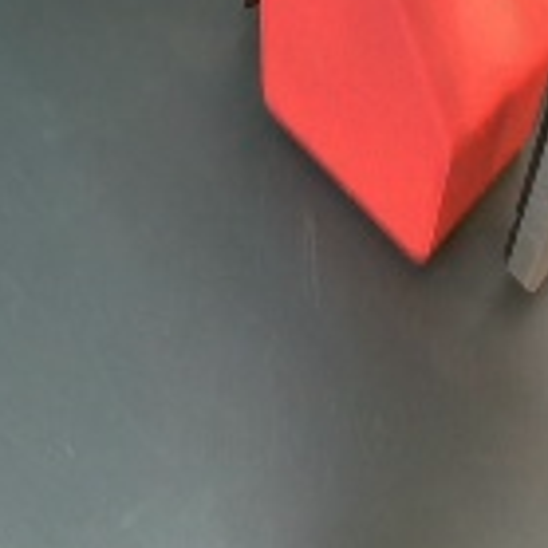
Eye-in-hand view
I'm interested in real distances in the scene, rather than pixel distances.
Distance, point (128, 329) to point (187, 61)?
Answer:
Somewhere around 61 mm.
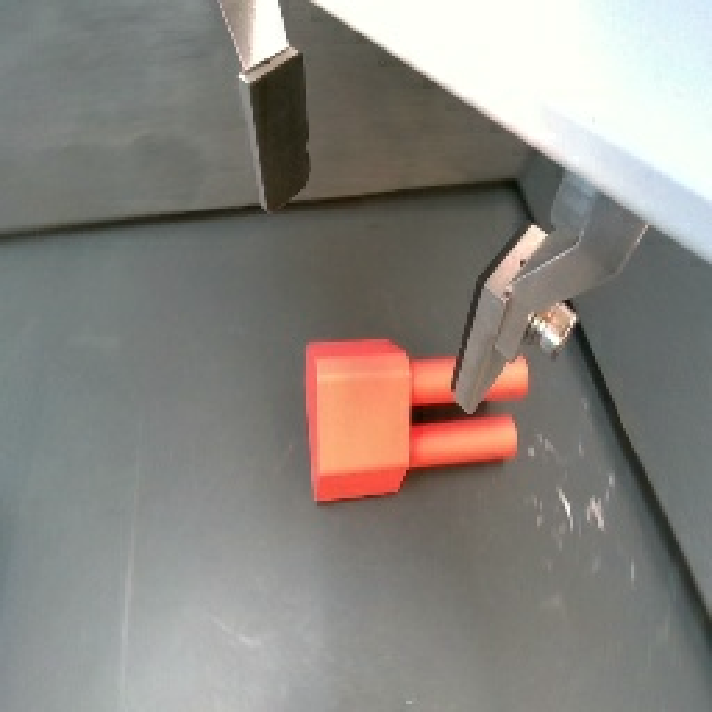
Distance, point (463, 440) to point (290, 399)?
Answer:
Somewhere around 91 mm.
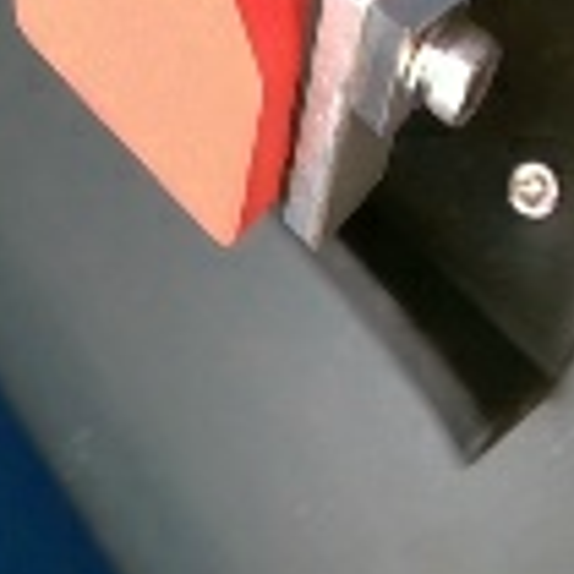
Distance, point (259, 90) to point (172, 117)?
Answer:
Somewhere around 20 mm.
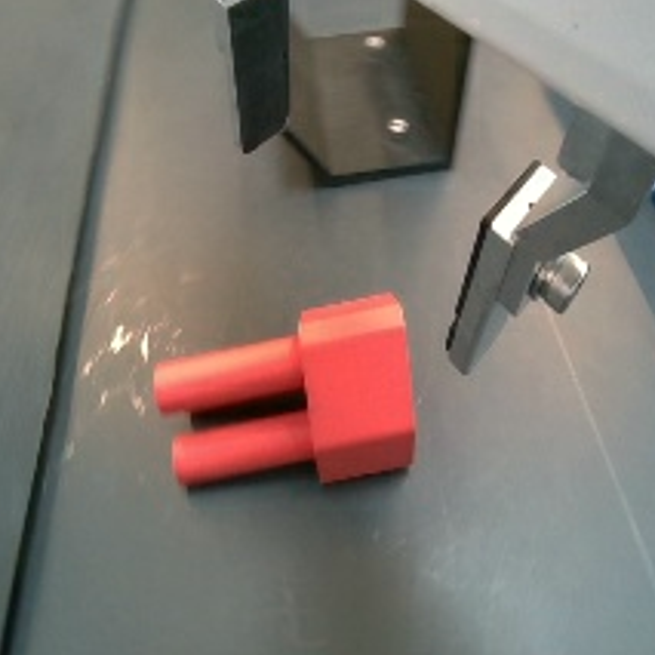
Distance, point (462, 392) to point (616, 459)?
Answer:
Somewhere around 69 mm.
